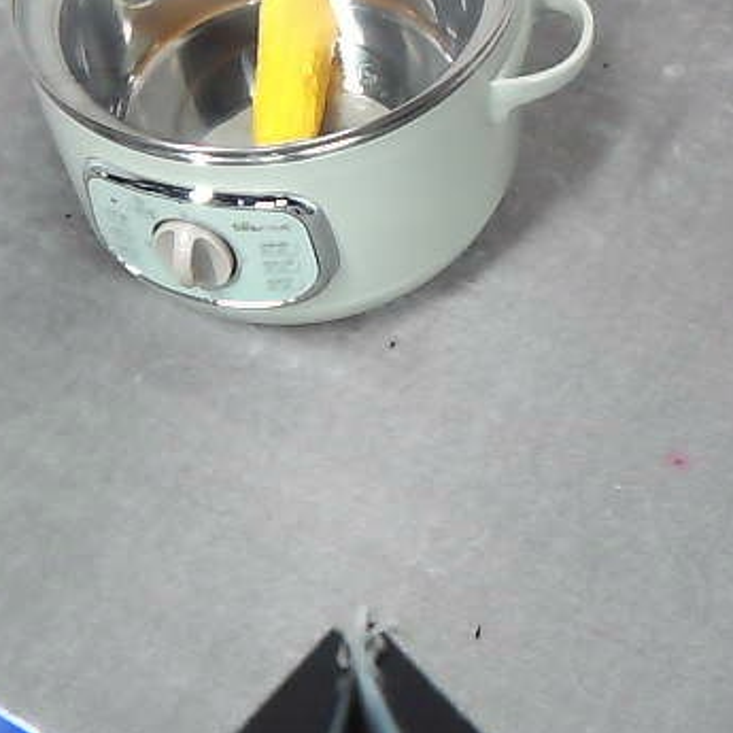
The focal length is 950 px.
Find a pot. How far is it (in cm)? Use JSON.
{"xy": [309, 230], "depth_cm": 42.9}
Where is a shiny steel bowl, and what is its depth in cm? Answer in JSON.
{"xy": [139, 45], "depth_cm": 53.1}
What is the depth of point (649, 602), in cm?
43.8
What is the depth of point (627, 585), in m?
0.44
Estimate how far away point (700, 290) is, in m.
0.51
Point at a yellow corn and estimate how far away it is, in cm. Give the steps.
Location: (298, 28)
Edge pixels: (258, 56), (330, 62)
Size in the image = sqrt((330 - 258)^2 + (62 - 56)^2) = 72 px
Physical size: about 3.8 cm
Distance from the camera = focal length * physical size / size in the image = 950 * 3.8 / 72 = 50.1 cm
